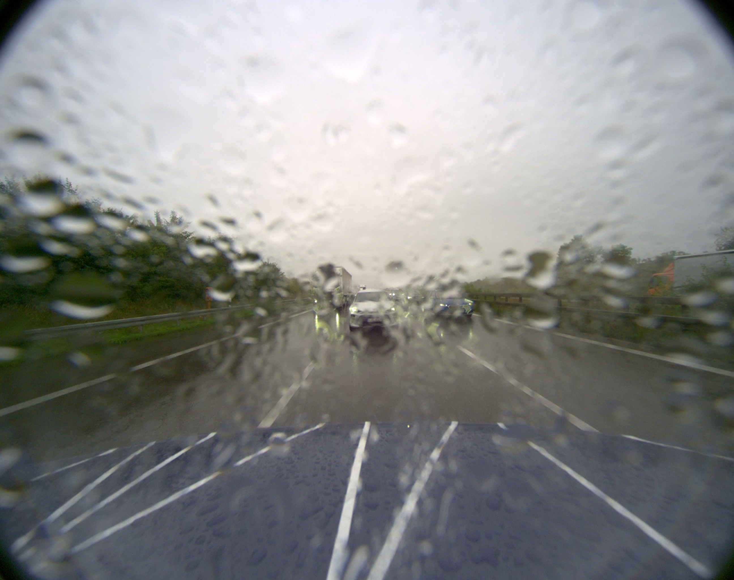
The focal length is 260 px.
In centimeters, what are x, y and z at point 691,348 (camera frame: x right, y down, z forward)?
(692, 119, 552)

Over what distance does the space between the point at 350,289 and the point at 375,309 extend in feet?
76.5

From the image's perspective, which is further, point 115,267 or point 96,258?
point 115,267

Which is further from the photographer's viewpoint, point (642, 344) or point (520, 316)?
point (520, 316)

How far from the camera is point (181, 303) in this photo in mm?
18205

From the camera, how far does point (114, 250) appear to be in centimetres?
1273

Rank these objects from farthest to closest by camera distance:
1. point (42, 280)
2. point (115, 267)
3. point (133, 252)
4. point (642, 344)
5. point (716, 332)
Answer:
point (133, 252)
point (115, 267)
point (42, 280)
point (642, 344)
point (716, 332)

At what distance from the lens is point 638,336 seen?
21.9 feet

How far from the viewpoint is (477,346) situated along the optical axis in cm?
728

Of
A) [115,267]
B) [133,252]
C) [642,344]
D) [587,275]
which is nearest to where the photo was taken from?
[642,344]

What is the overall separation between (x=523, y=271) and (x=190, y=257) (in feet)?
245

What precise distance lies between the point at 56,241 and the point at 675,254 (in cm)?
5935

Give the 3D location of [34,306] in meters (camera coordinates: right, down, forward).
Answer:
(-13.75, 0.56, 10.63)

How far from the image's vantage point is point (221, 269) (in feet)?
72.8

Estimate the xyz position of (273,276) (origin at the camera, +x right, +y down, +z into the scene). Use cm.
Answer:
(-1289, -223, 3511)

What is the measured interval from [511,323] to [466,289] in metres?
8.81

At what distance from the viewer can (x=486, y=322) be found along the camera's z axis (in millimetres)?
12158

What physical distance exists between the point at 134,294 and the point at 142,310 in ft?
5.22

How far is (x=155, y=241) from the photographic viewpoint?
16360mm

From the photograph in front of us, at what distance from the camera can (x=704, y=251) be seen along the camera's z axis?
31709 millimetres

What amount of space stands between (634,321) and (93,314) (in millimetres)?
20682

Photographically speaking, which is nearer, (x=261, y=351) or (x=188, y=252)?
(x=261, y=351)

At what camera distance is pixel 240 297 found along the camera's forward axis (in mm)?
26158
